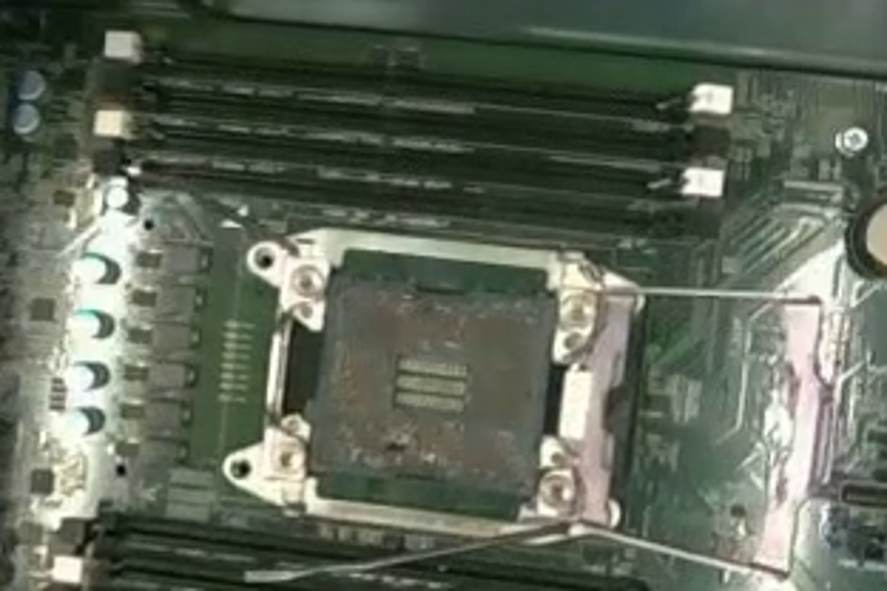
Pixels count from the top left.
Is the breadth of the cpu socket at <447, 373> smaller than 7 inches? Yep
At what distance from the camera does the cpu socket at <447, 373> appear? 11.6 inches
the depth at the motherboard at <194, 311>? 11.9 inches
